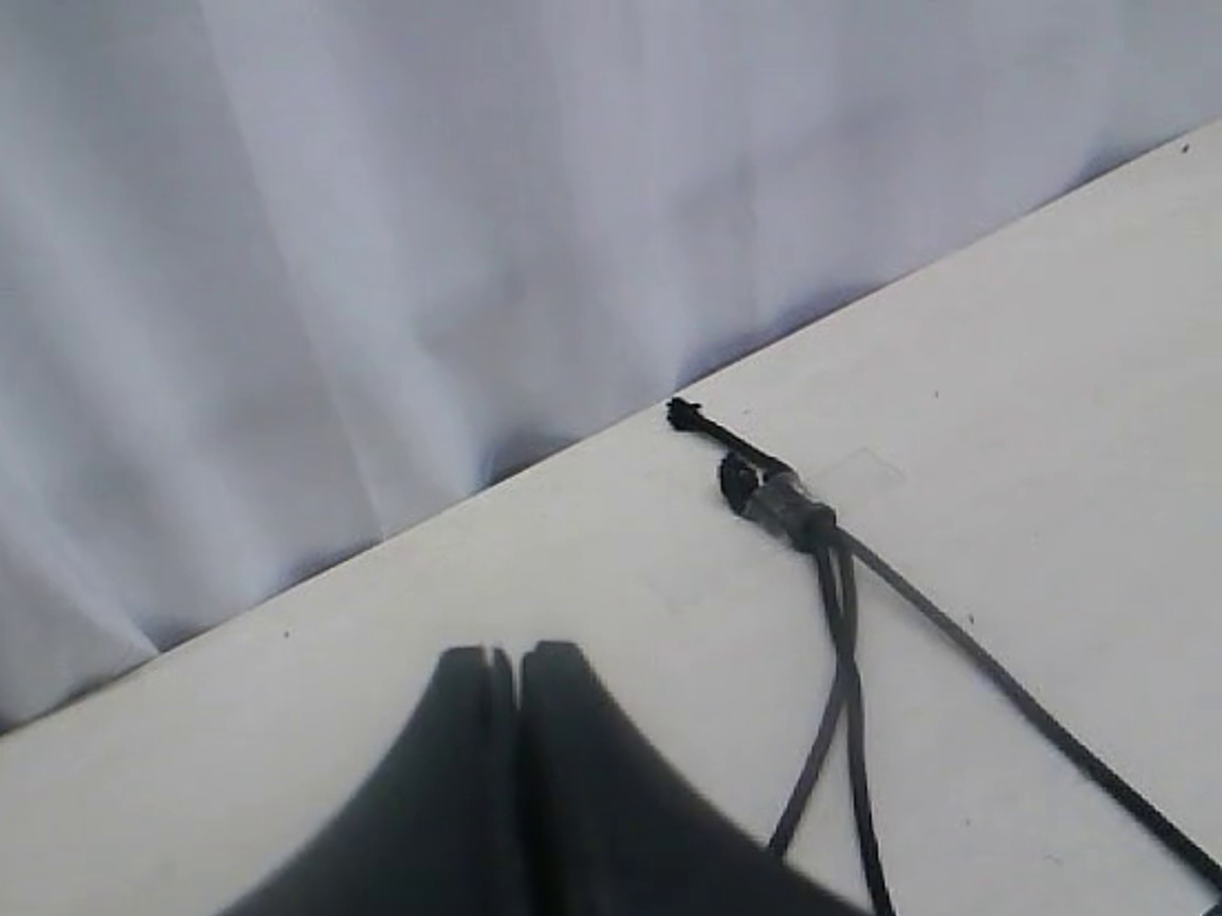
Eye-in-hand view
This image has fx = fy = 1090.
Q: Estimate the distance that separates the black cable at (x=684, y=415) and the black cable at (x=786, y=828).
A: That's roughly 9.8 inches.
